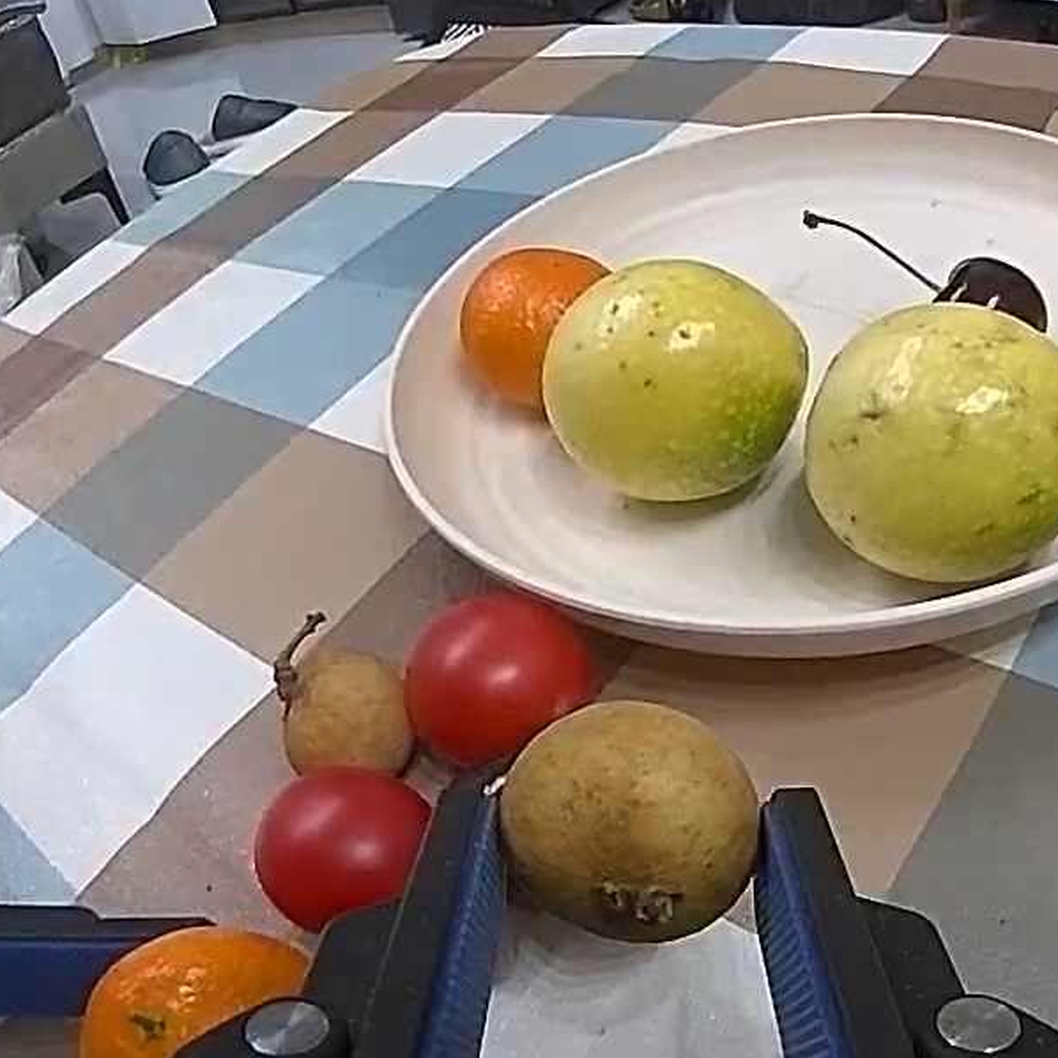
- Now find how far the small orange located at [204, 975] is from the round brown fruit located at [627, 816].
(a) 0.072 metres
(b) 0.034 metres
- (a) 0.072 metres
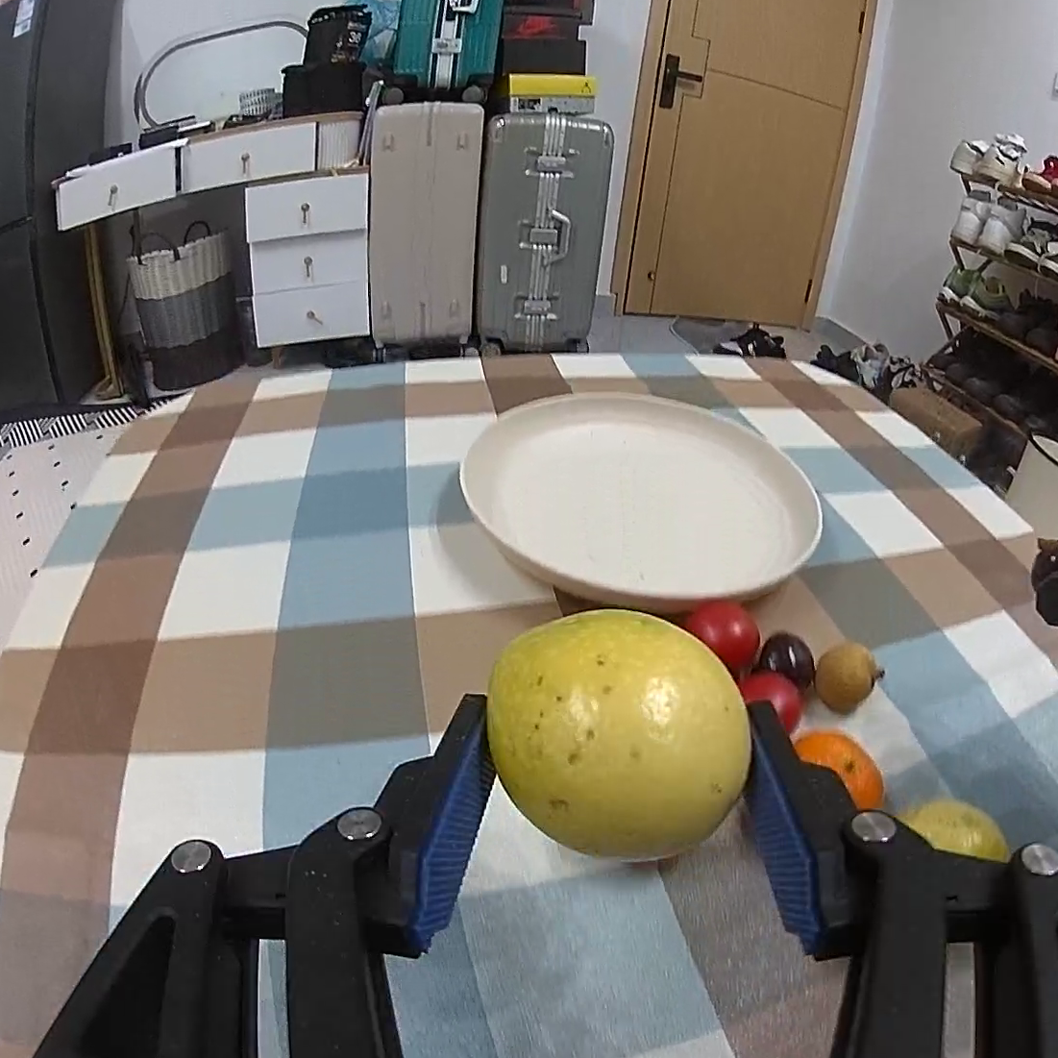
- Now find how far the large yellow-green fruit located at [619, 728] is from the pale yellow round fruit located at [960, 828].
(a) 0.132 metres
(b) 0.071 metres
- (a) 0.132 metres
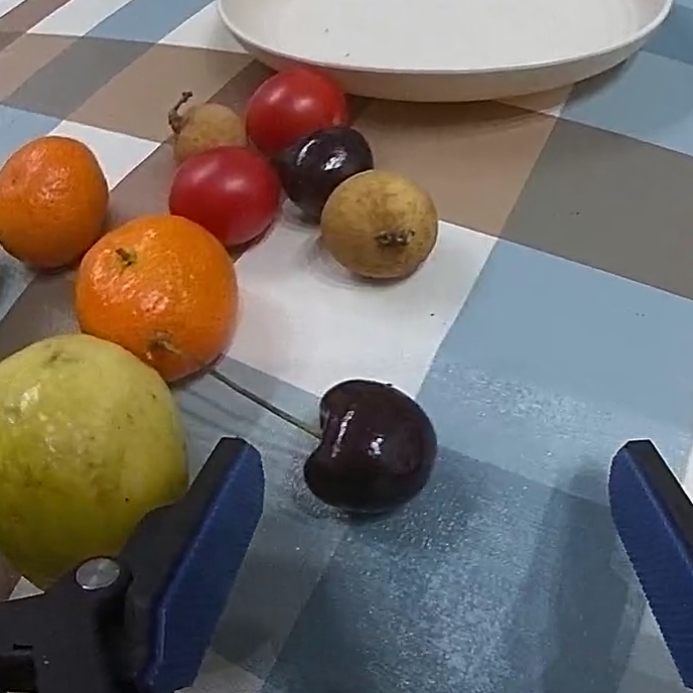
- Now find how far the dark fruit located at [374, 456] is from the pale yellow round fruit located at [72, 429].
(a) 0.036 metres
(b) 0.141 metres
(c) 0.056 metres
(d) 0.089 metres
- (c) 0.056 metres
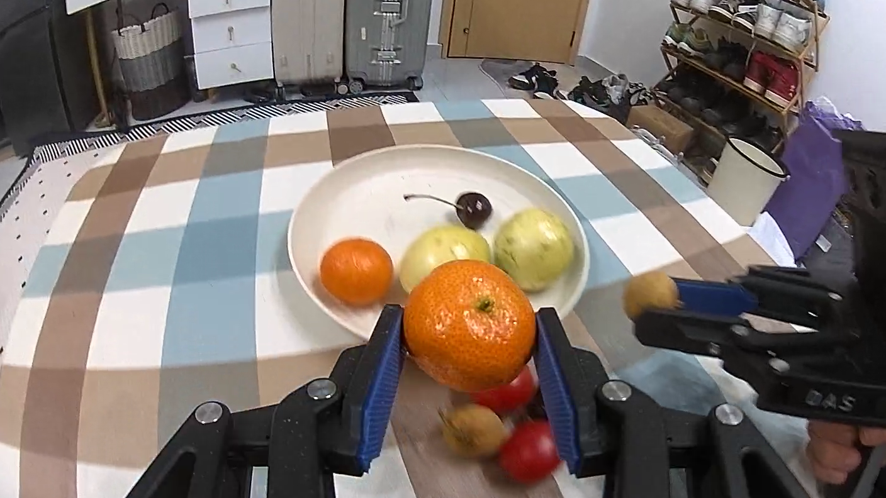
- Now find how far the white plate located at [358, 200] is from the dark cherry located at [474, 209].
(a) 0.191 metres
(b) 0.412 metres
(c) 0.089 metres
- (c) 0.089 metres
